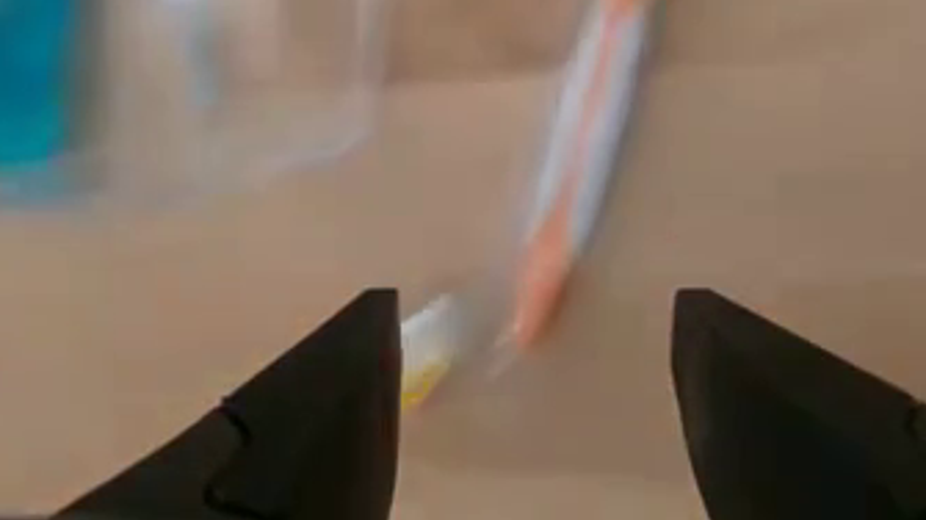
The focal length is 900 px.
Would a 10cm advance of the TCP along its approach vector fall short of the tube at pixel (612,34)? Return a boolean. false
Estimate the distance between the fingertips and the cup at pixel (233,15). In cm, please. 13.5cm
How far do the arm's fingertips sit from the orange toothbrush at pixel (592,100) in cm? 8.4cm
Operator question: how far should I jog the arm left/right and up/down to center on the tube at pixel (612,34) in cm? right by 1.9cm, then up by 1.8cm
